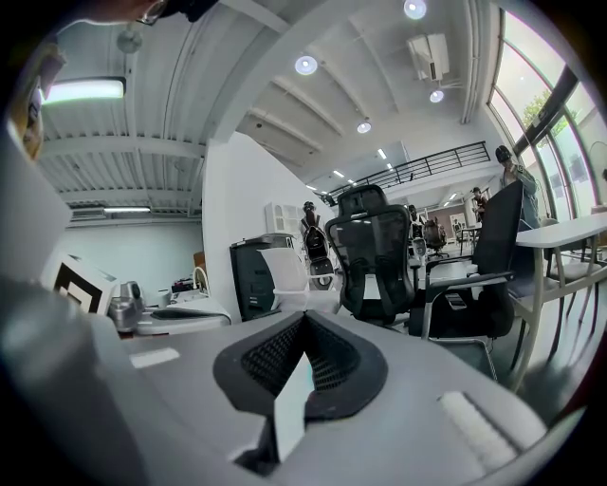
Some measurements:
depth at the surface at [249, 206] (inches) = 104
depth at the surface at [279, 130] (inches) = 180
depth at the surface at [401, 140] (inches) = 147
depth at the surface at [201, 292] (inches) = 59
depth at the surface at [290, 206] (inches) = 128
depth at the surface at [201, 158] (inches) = 65
